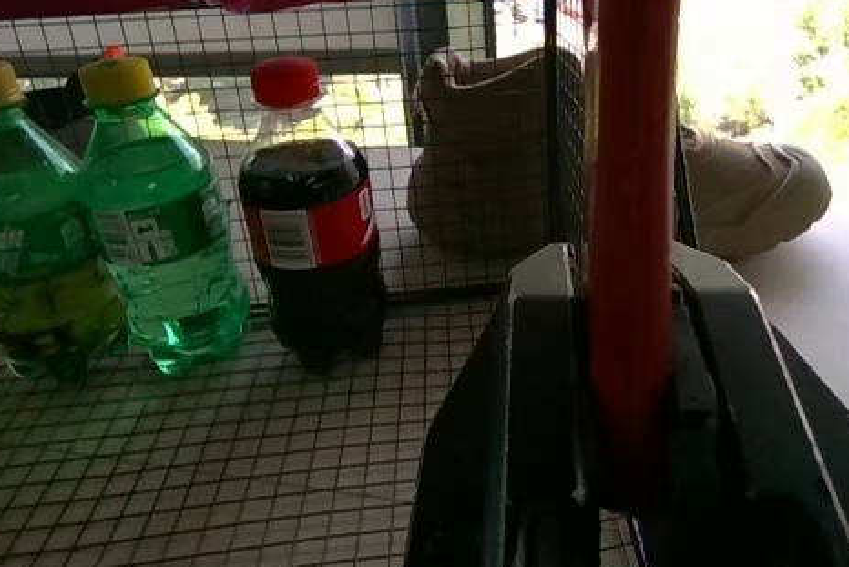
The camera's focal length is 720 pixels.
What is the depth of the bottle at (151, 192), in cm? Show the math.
True size ≈ 14.9 cm
Opposite edges: (109, 61), (204, 357)
Size in pixels = √((204 - 109)² + (357 - 61)²) = 311 px
Distance = focal length × true size / size in pixels = 720 × 14.9 / 311 = 34.5 cm
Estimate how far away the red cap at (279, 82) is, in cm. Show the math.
True size ≈ 2.8 cm
Opposite edges: (252, 82), (317, 82)
Size in pixels = 317 - 252 = 65 px
Distance = focal length × true size / size in pixels = 720 × 2.8 / 65 = 31.0 cm
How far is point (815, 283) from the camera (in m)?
0.435
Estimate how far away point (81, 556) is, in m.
0.267
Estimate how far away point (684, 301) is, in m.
0.075
